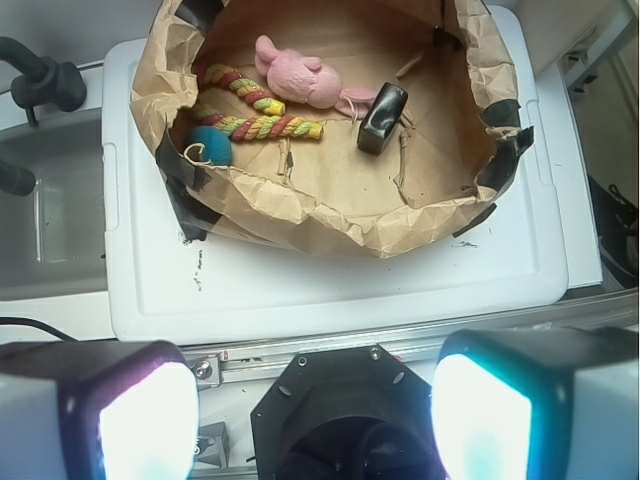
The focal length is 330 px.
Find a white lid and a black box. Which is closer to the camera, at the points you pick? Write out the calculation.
White lid: pixel (330, 284), depth ≈ 29.1 cm
Black box: pixel (383, 119), depth ≈ 25.4 cm
Compare the depths: 25.4 < 29.1
Closer to the camera: black box
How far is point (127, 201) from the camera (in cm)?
30.1
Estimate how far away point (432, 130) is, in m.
0.290
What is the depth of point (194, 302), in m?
0.292
